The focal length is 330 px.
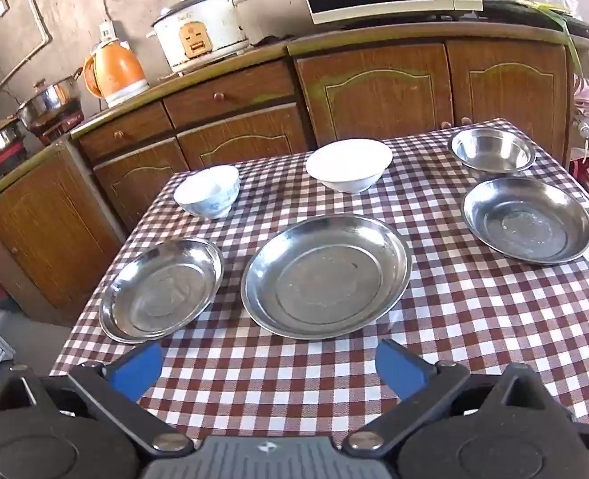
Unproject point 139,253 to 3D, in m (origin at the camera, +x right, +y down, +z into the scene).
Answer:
(-0.293, 0.023, 0.581)

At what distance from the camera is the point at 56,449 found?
1.68 inches

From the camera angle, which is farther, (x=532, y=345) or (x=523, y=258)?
(x=523, y=258)

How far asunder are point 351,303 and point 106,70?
42.29 inches

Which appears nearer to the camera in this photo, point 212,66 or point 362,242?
point 362,242

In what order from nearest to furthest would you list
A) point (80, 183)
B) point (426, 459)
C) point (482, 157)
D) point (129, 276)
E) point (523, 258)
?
point (426, 459), point (523, 258), point (129, 276), point (482, 157), point (80, 183)

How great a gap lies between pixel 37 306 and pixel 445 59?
5.653 feet

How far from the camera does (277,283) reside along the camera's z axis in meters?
0.442

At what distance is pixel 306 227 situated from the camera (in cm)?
48.7

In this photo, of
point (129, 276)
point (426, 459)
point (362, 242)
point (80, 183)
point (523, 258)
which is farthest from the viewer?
point (80, 183)

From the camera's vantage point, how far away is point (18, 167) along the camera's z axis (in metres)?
0.826

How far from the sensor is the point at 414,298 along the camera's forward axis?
0.363 meters

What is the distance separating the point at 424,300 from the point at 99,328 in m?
0.468

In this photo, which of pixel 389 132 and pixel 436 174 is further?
pixel 389 132

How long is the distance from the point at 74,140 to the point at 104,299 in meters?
0.790

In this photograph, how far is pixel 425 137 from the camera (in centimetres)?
69.8

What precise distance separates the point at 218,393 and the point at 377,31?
0.784 metres

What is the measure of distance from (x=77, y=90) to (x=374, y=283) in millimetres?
1380

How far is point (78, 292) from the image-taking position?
43.71 inches

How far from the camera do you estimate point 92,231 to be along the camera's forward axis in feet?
3.515

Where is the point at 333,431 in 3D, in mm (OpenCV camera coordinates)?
(39, 174, 265)

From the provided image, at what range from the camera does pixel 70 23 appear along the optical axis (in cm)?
105.6

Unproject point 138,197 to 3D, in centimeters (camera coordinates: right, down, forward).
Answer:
(-53.4, -15.3, 105.5)
